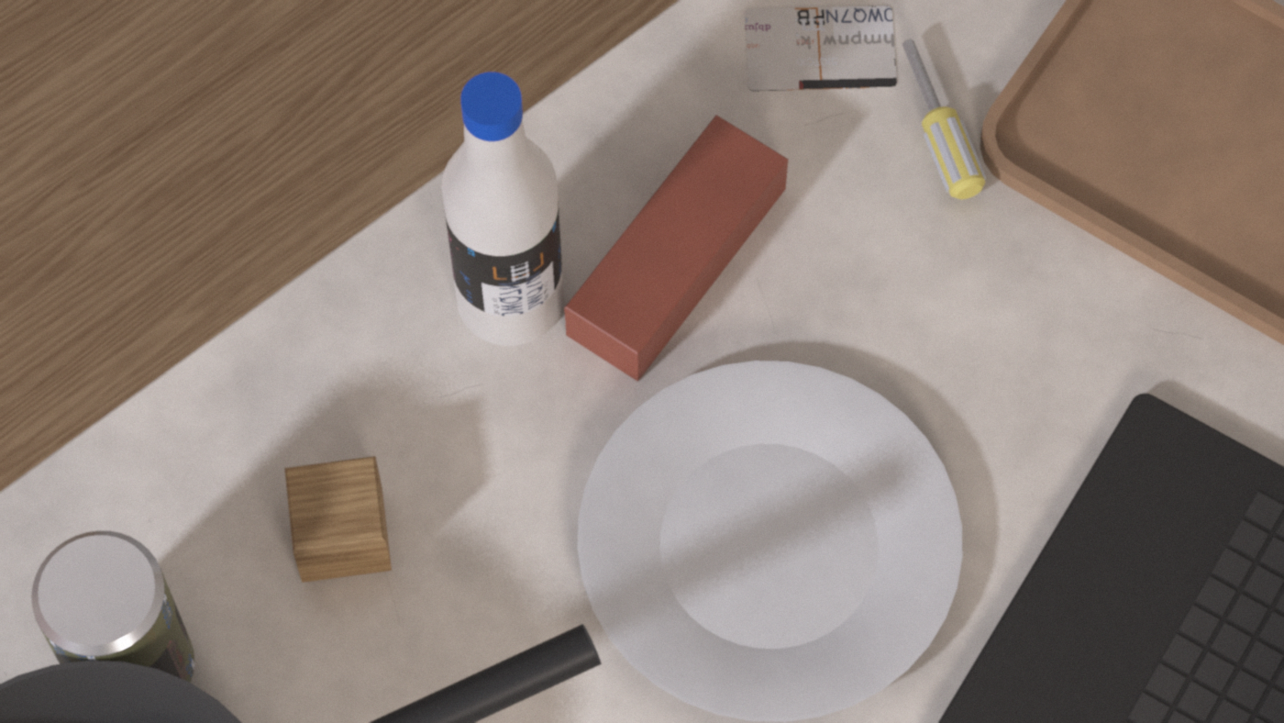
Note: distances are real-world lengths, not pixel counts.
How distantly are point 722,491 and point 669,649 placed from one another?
9.8cm

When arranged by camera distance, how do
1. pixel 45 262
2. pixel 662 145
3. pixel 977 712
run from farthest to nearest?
pixel 45 262, pixel 662 145, pixel 977 712

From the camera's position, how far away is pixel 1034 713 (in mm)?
1638

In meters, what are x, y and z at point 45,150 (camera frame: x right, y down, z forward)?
(-0.493, -0.175, 2.578)

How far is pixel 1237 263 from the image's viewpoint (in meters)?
1.753

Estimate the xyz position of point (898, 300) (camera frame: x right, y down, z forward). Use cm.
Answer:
(14.3, -3.4, 174.7)

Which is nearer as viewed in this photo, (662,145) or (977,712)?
(977,712)

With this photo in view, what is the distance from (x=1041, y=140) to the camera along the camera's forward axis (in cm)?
178.4

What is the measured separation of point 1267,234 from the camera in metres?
1.760

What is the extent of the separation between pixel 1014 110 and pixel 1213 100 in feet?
0.377

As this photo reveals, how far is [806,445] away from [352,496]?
0.251 metres

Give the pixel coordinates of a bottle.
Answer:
(503, 219)

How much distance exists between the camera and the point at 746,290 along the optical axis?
5.742 feet

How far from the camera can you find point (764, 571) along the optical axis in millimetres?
1678

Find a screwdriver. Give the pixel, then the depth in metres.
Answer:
(946,137), 1.765 metres

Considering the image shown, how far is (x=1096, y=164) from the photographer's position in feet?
5.834

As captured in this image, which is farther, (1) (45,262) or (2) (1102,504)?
(1) (45,262)

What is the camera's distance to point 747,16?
1.820 m

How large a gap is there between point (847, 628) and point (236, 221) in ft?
3.361
